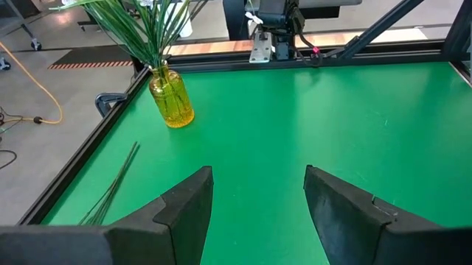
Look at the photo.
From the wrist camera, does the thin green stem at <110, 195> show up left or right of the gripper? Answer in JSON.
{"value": "left"}
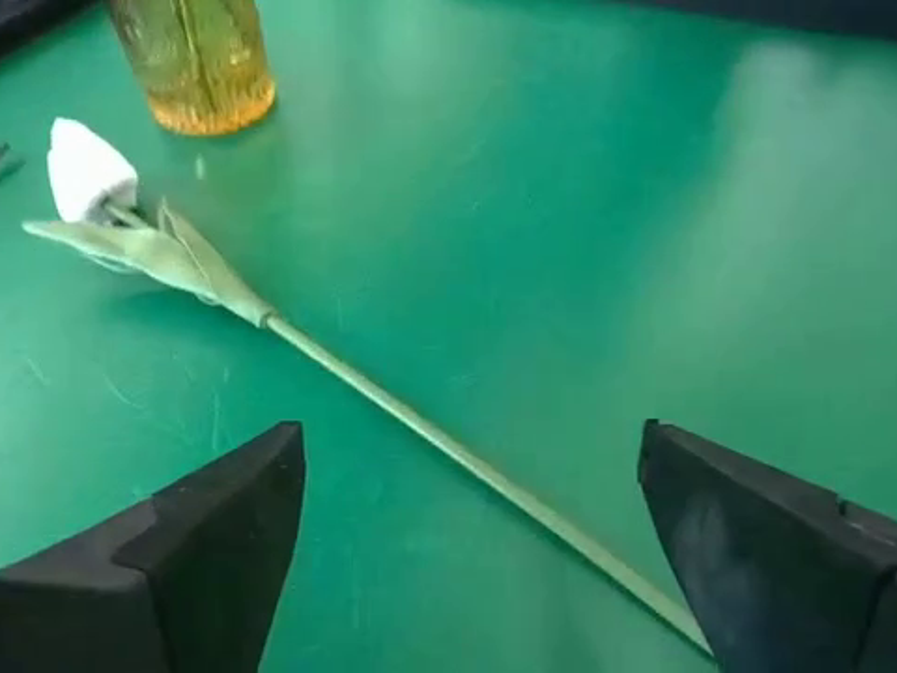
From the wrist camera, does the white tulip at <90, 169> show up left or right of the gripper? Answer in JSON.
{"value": "left"}
